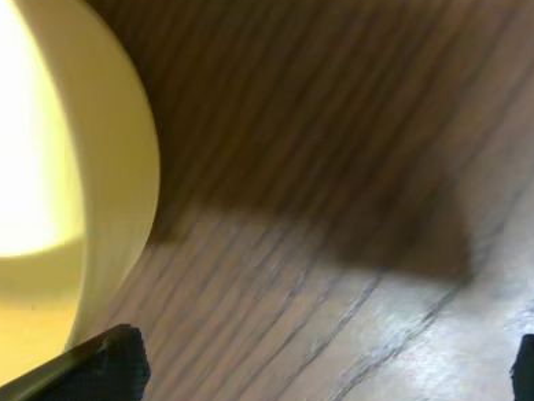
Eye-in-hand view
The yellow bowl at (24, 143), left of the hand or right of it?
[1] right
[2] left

2

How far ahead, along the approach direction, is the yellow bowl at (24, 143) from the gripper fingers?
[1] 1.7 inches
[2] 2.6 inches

1

